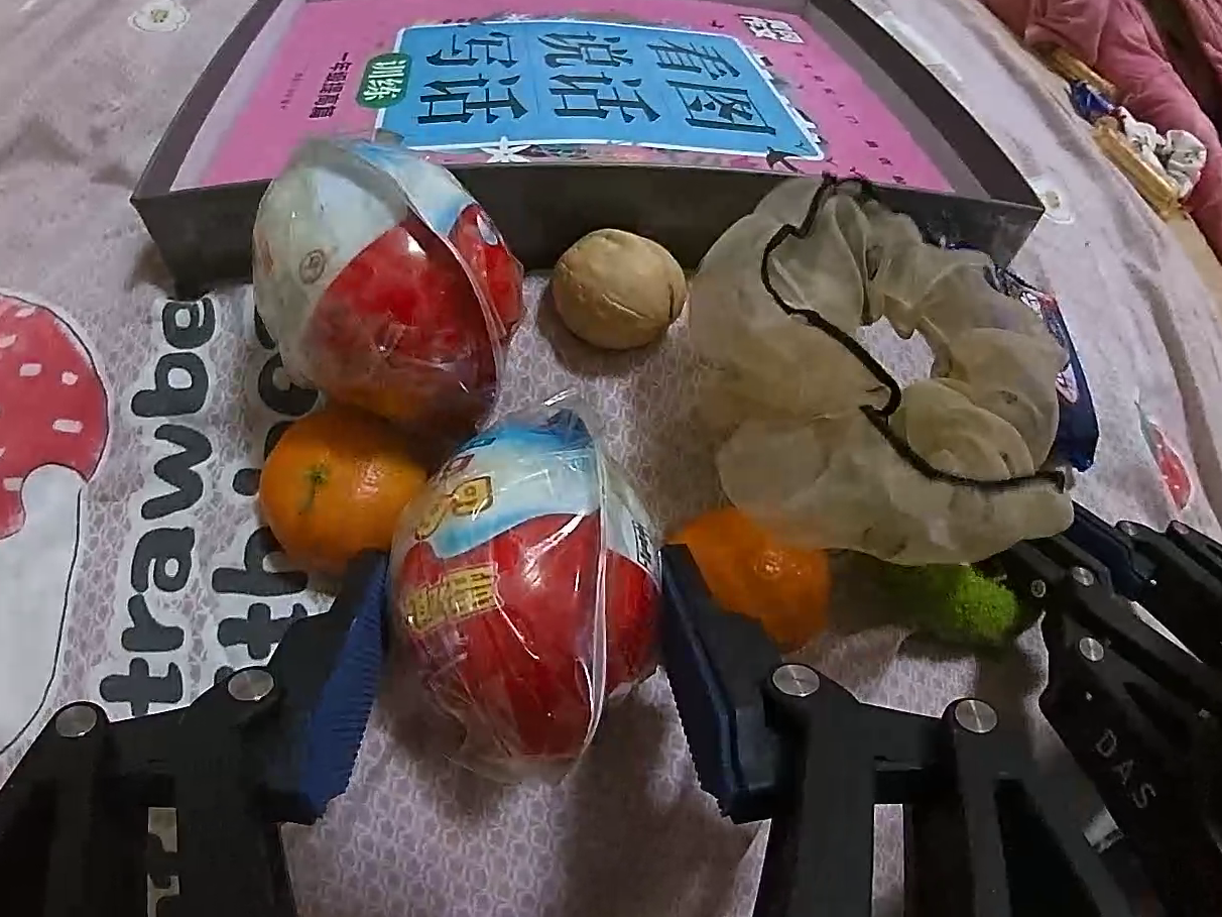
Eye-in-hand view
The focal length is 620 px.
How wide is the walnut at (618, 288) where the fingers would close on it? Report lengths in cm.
3.3 cm
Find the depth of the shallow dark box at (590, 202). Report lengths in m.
0.157 m
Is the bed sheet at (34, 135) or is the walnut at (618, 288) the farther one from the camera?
The bed sheet
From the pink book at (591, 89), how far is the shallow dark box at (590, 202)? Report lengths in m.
0.097 m
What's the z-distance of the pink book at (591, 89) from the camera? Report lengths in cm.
22.3 cm
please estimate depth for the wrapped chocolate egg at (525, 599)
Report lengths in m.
0.090 m
